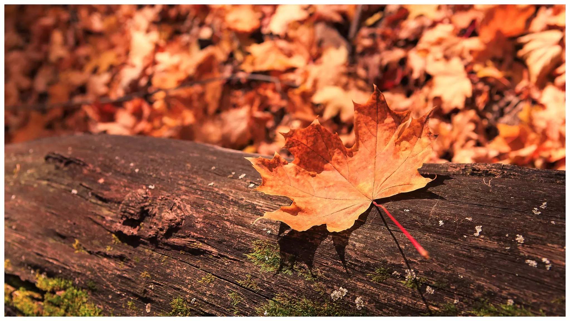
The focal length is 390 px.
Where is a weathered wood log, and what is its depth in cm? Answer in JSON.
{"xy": [212, 235], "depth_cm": 24.8}
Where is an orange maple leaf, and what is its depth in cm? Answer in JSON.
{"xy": [349, 169], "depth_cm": 23.9}
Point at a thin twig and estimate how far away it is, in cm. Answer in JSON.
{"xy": [147, 94], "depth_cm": 52.1}
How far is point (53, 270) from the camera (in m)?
0.293
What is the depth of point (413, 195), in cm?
23.6
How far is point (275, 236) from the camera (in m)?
0.234
